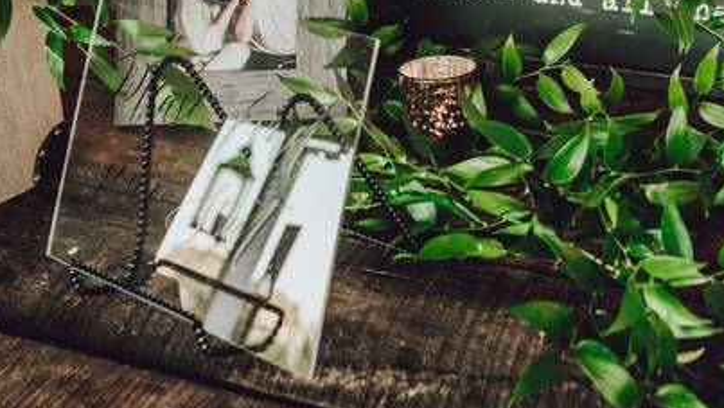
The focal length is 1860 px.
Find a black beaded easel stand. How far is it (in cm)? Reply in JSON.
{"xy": [142, 223], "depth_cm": 118.4}
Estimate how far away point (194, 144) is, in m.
1.19
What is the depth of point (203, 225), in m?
1.16
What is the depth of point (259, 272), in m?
1.11
